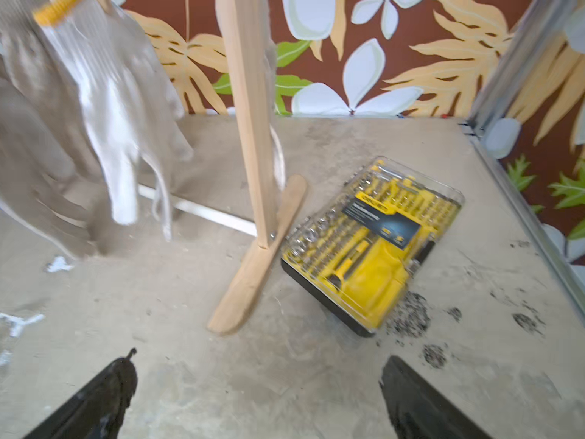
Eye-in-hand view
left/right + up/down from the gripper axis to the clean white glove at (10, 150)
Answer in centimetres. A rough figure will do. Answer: 23 to the left / 4 up
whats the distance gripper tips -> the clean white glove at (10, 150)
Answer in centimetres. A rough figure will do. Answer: 29
